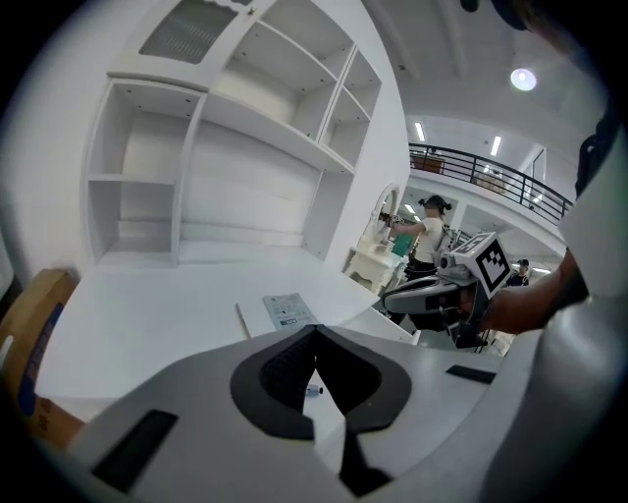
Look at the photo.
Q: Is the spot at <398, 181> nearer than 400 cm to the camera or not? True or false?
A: True.
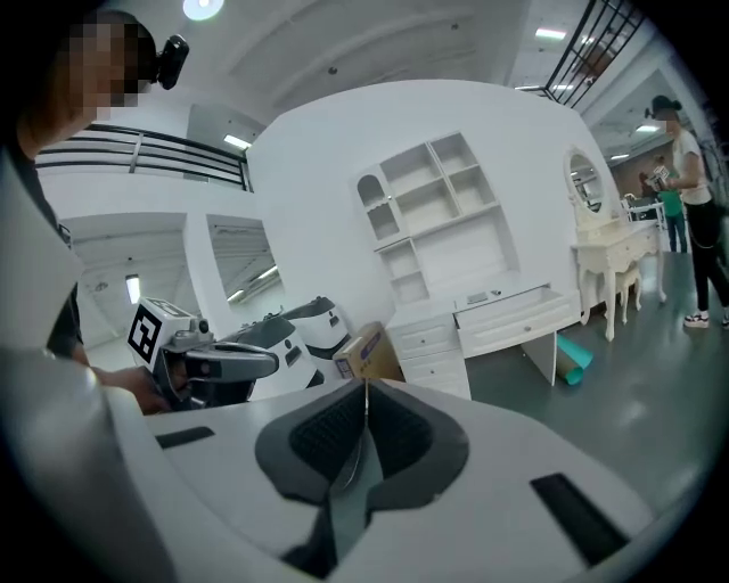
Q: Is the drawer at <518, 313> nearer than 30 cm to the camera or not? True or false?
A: False.
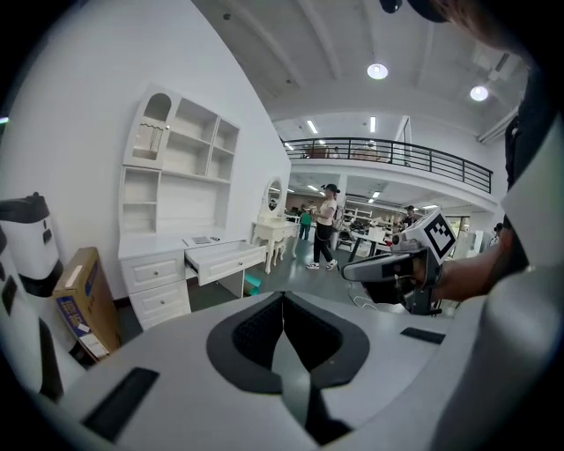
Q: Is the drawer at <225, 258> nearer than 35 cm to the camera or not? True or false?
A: False.
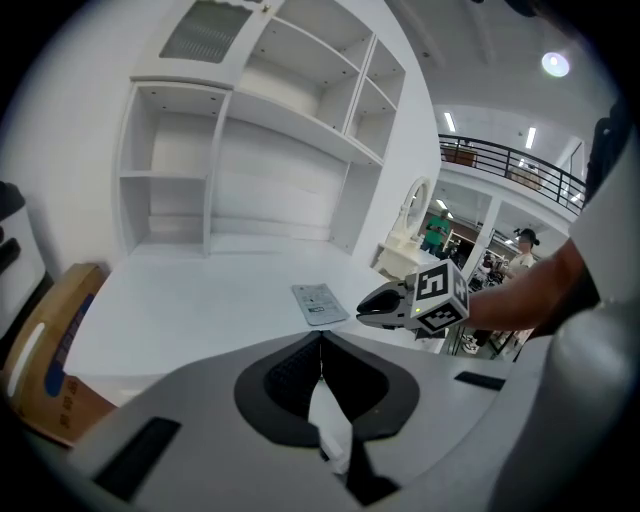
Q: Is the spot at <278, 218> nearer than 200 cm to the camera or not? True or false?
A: True.
